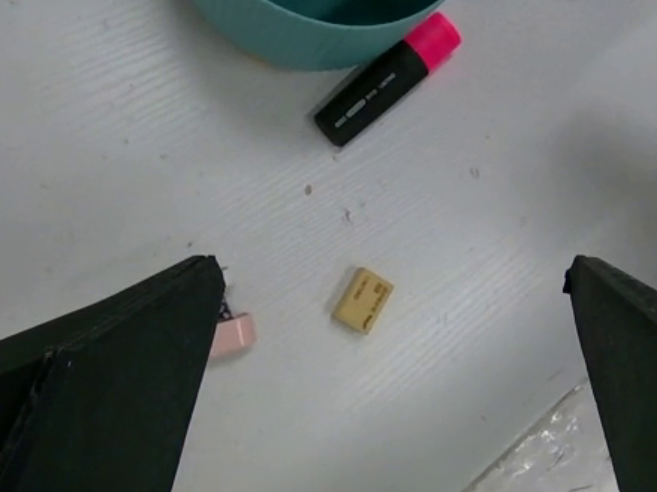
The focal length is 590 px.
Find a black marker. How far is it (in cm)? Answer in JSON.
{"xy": [377, 85], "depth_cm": 33.9}
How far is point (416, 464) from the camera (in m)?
0.348
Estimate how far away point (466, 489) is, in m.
0.359
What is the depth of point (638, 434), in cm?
10.5
